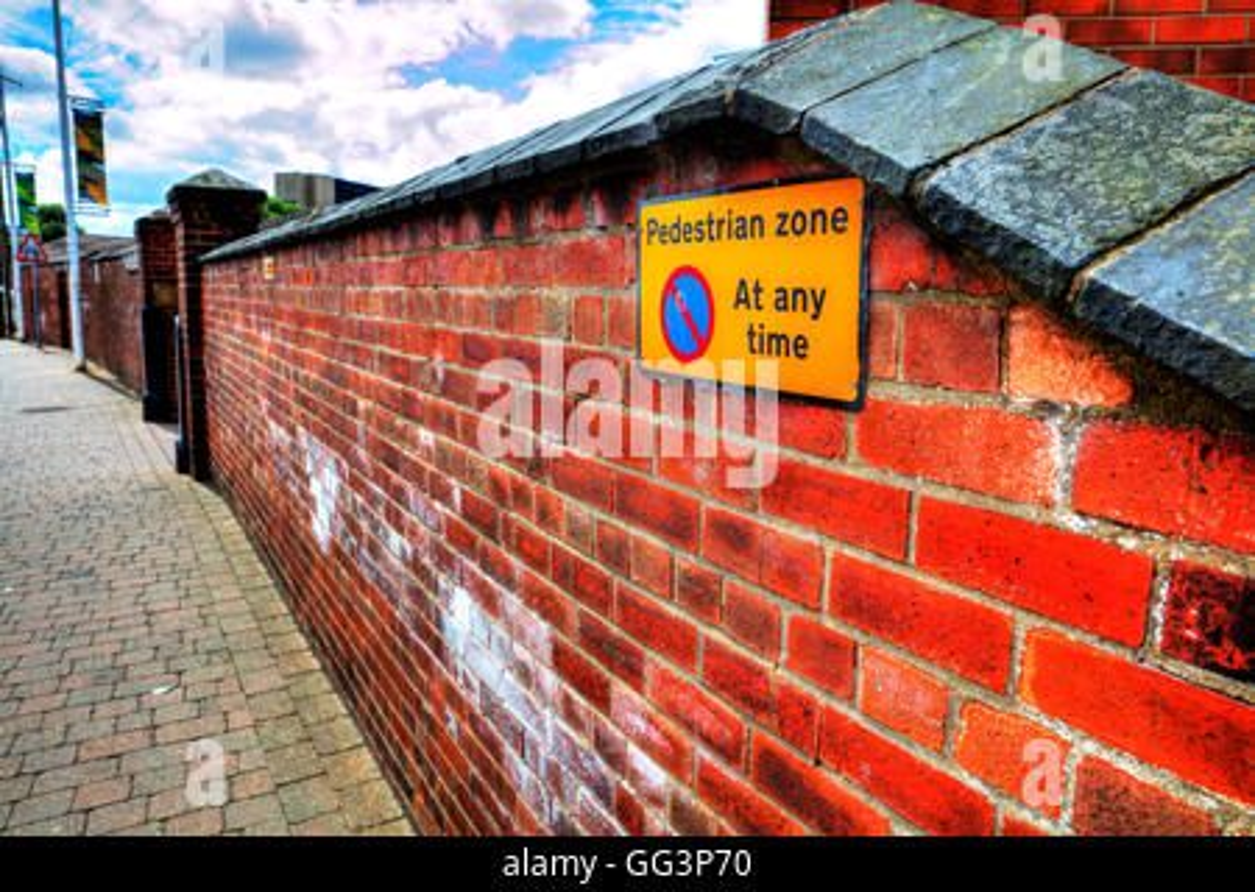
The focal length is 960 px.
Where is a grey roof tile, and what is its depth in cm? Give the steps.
Location: (946, 104)
Endpoints: (815, 149), (1108, 57)
Size in pixels = sqrt((1108 - 815)^2 + (149 - 57)^2) = 307 px
Actual size ≈ 23.3 cm
Depth = focal length * actual size / size in pixels = 960 * 23.3 / 307 = 72.9 cm
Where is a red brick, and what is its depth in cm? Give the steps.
Location: (1038, 567)
Endpoints: (918, 528), (1147, 606)
Size in pixels = sqrt((1147 - 918)^2 + (606 - 528)^2) = 242 px
Actual size ≈ 17.3 cm
Depth = focal length * actual size / size in pixels = 960 * 17.3 / 242 = 68.6 cm
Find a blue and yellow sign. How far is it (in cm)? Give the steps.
Location: (757, 288)
Endpoints: (640, 271), (863, 302)
Size in pixels = sqrt((863 - 640)^2 + (302 - 271)^2) = 225 px
Actual size ≈ 20.5 cm
Depth = focal length * actual size / size in pixels = 960 * 20.5 / 225 = 87.5 cm
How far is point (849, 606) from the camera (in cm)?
83.1
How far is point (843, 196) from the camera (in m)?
0.787
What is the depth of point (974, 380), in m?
0.722
